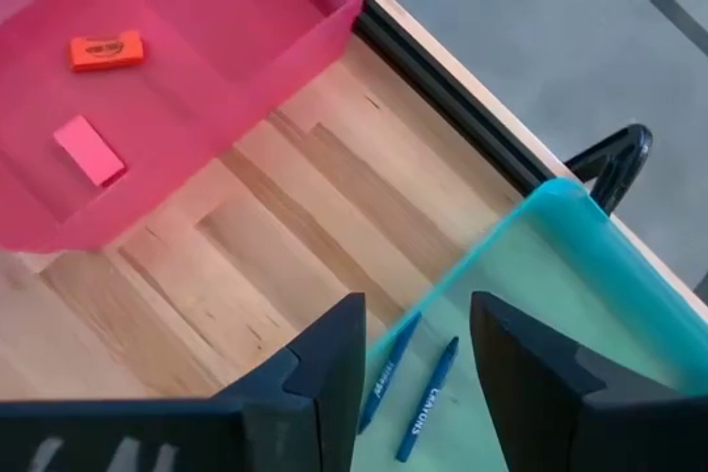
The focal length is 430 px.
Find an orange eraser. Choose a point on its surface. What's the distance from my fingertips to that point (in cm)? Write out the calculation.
Where the fingertips would meet: at (425, 309), depth ≈ 10.9 cm
Orange eraser: at (96, 53), depth ≈ 29.0 cm
Forward = object depth - fingertip depth = 29.0 - 10.9 = 18.1 cm
Right of the fingertips ≈ -21.0 cm
Down from the fingertips ≈ -14.6 cm
Total distance = √(forward² + right² + down²) = √(18.1² + (-21.0)² + (-14.6)²) = 31.3 cm
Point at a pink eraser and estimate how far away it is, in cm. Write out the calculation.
Location: (79, 139)
Edge pixels: (75, 162), (102, 139)
Size in pixels = √((102 - 75)² + (162 - 139)²) = 35 px
Physical size ≈ 2.3 cm
Distance = focal length · physical size / size in pixels = 430 · 2.3 / 35 = 28.3 cm
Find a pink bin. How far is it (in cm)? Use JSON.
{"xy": [236, 51], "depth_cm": 31.4}
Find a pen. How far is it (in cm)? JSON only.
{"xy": [446, 359], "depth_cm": 29.3}
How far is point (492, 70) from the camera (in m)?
1.35
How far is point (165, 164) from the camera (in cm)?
24.9
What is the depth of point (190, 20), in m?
0.31
